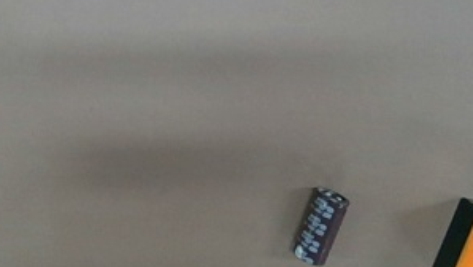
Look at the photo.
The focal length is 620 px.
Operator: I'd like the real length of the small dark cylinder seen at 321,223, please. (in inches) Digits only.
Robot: 2.5
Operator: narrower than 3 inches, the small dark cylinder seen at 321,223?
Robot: Yes.
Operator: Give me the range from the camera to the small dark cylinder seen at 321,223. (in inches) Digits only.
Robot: 20.6
